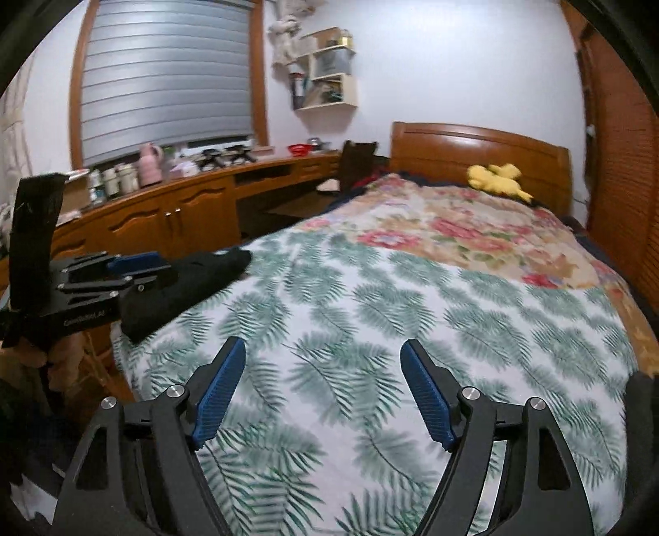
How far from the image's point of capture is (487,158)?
1.40 metres

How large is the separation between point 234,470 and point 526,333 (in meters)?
0.55

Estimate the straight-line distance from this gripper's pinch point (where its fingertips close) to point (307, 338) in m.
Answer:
0.31

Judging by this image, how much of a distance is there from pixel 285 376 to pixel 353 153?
1.33 meters

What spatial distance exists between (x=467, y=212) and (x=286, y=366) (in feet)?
4.10

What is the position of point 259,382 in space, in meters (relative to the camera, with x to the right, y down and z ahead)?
(-0.089, 0.154, 0.329)

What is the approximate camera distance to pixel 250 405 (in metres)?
0.29

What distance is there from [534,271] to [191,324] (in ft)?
3.07

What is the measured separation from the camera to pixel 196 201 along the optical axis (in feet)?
3.72

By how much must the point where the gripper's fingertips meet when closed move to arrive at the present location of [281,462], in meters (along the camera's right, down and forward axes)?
(-0.046, 0.171, 0.091)

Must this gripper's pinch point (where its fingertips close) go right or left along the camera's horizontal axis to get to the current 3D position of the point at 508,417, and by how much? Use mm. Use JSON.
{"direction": "right", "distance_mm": 67}

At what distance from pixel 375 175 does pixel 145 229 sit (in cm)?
147.6

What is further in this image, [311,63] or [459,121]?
[311,63]

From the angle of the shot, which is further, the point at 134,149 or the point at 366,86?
the point at 366,86

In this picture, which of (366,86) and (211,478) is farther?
(366,86)

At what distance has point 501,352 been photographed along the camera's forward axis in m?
0.35

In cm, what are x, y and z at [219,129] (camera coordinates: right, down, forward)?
(-76.0, -106.6, 155.1)

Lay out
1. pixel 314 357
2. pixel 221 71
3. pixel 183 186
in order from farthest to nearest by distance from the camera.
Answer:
pixel 221 71
pixel 183 186
pixel 314 357

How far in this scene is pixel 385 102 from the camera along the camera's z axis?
1737mm

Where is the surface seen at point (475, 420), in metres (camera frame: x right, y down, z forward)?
(0.052, 0.050, 0.063)

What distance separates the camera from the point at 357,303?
0.52m

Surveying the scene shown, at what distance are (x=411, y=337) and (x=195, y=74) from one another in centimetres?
200.2

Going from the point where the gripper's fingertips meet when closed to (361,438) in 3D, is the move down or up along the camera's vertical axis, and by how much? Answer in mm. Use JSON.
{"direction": "down", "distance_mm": 158}

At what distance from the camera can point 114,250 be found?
2.718 ft

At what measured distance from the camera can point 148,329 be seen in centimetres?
41.8

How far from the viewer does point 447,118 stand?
1.53m

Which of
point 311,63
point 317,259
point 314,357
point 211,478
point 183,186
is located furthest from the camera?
point 311,63
